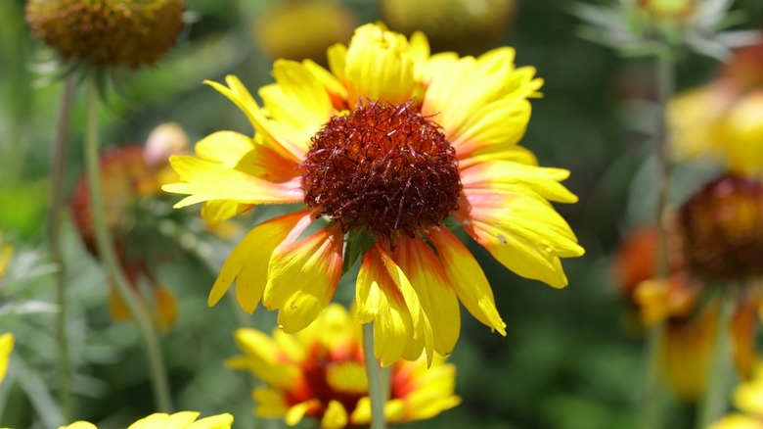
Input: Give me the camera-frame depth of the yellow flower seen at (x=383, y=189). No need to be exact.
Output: The yellow flower seen at (x=383, y=189) sits about 0.23 metres away.
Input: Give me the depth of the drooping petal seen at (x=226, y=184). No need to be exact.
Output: The drooping petal seen at (x=226, y=184) sits about 0.23 metres away.
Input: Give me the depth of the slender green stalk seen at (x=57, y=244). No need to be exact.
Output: The slender green stalk seen at (x=57, y=244) sits about 0.27 metres away.
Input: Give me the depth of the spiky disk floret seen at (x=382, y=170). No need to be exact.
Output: The spiky disk floret seen at (x=382, y=170) sits about 0.23 metres away.
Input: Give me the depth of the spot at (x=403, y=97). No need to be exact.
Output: The spot at (x=403, y=97) sits about 0.25 metres away.
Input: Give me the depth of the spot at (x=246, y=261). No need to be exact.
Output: The spot at (x=246, y=261) sits about 0.22 metres away.
